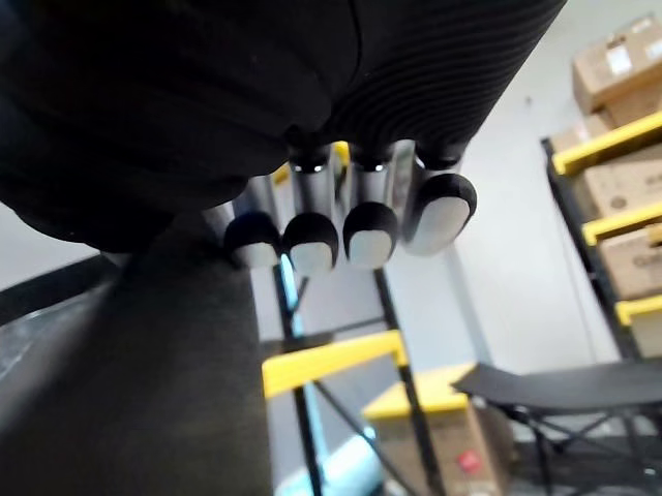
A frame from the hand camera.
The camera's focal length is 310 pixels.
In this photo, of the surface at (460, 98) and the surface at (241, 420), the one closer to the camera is the surface at (460, 98).
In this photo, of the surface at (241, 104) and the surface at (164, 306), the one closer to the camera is the surface at (241, 104).
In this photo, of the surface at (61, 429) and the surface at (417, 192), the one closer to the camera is the surface at (61, 429).
